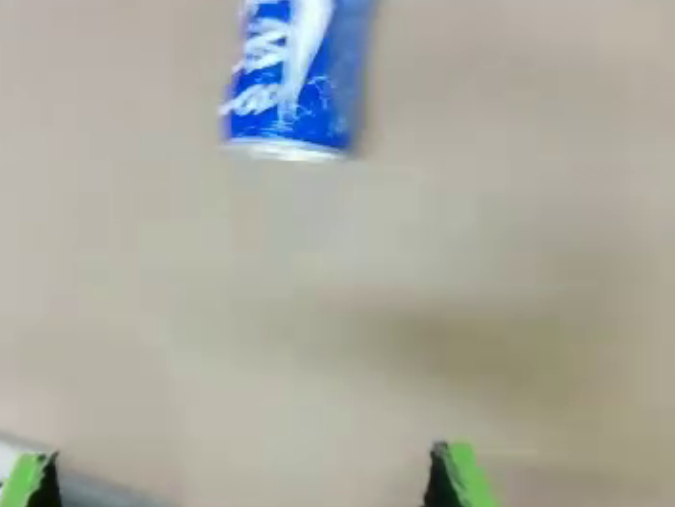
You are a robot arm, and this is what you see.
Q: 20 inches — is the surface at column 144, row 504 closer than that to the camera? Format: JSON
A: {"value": true}
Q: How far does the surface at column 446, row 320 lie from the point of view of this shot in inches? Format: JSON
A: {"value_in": 11.5}
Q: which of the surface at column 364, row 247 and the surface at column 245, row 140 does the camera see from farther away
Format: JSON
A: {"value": "surface at column 364, row 247"}
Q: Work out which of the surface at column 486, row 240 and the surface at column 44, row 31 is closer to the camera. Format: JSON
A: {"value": "surface at column 486, row 240"}
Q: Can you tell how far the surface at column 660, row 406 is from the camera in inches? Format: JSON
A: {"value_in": 10.7}
